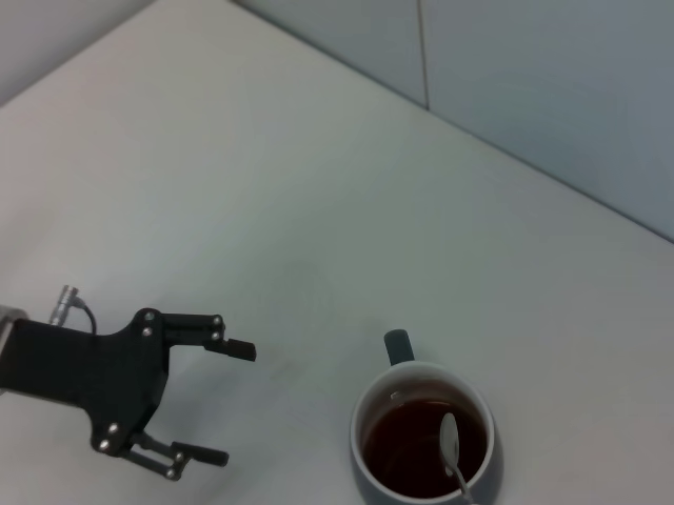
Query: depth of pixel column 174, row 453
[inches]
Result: 14.6 inches
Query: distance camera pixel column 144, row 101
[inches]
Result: 26.7 inches
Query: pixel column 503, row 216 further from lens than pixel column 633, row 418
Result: yes
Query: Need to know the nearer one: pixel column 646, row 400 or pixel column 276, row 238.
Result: pixel column 646, row 400
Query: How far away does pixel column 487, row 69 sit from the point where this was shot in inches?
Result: 19.7 inches
